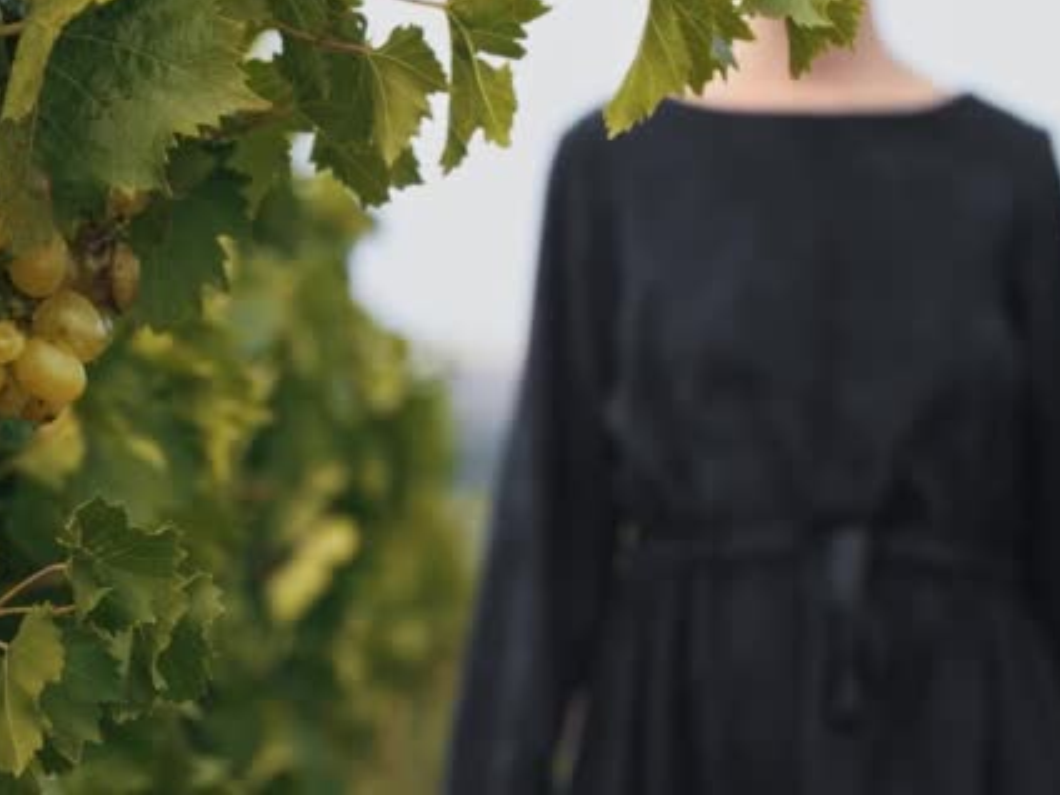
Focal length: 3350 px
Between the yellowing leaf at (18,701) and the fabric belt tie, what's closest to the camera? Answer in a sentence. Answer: Between the fabric belt tie and the yellowing leaf at (18,701), the nearer to the camera turns out to be the yellowing leaf.
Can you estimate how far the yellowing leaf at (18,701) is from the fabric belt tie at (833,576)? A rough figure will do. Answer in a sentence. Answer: Between the fabric belt tie at (833,576) and the yellowing leaf at (18,701), the distance is 1.5 m.
